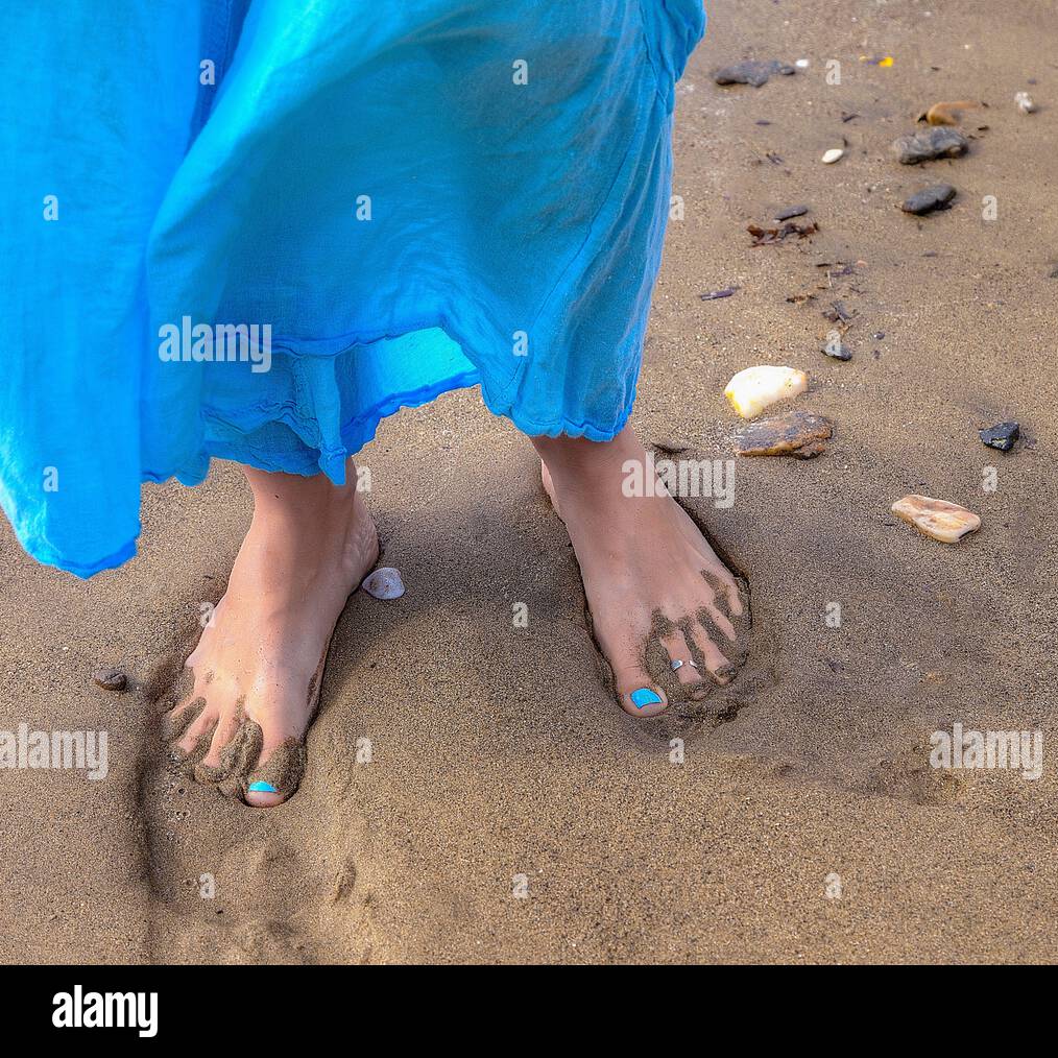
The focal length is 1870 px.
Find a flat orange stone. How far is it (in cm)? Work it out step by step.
Location: (936, 517)
Edges: (891, 505), (977, 528)
Size in the image = √((977 − 891)² + (528 − 505)²) = 89 px
True size ≈ 6.2 cm
Depth = focal length × true size ÷ size in the image = 1870 × 6.2 ÷ 89 = 130.3 cm
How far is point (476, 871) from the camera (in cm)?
110.9
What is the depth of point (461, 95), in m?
1.005
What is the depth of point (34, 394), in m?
0.988
